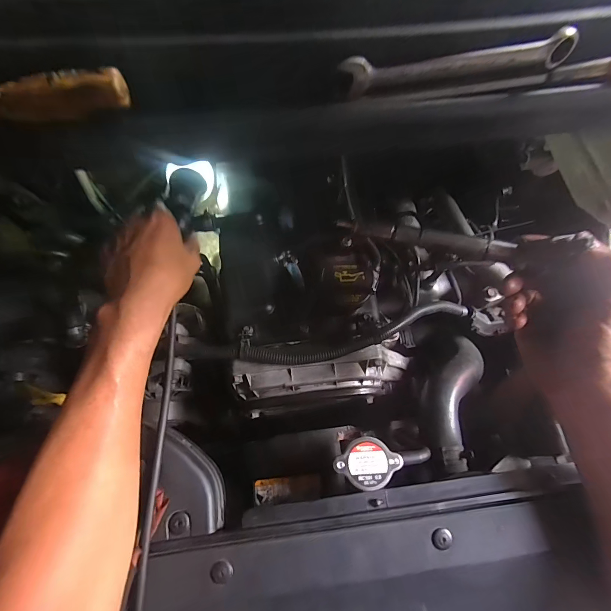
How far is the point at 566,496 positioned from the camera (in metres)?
0.306

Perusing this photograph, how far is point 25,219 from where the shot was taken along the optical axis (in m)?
0.586

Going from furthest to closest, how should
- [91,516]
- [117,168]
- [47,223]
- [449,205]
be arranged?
[117,168] → [47,223] → [449,205] → [91,516]

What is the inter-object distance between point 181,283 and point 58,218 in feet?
1.612

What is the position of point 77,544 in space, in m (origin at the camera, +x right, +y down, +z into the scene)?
(-0.149, 0.156, 0.214)

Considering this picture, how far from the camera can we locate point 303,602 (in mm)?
295

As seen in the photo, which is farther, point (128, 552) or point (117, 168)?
point (117, 168)

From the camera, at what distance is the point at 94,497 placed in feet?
0.742

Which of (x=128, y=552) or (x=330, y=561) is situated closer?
(x=128, y=552)

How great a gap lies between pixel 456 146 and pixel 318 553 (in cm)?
54.8

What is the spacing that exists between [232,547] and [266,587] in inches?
1.94

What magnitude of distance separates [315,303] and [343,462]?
20.7 cm

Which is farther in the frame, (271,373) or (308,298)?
(308,298)

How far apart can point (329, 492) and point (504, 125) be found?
1.757ft

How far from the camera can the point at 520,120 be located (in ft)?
1.444

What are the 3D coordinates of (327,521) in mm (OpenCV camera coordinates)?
(20, 198, 300)

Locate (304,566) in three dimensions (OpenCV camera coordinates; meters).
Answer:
(-0.001, 0.236, 0.296)

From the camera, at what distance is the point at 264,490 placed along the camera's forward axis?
1.244 feet

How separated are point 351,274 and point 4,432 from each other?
0.514 metres

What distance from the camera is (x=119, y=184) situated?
0.694 m

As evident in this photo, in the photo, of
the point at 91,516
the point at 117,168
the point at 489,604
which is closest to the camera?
the point at 91,516

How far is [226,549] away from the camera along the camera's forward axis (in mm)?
290

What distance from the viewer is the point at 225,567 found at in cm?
28.3
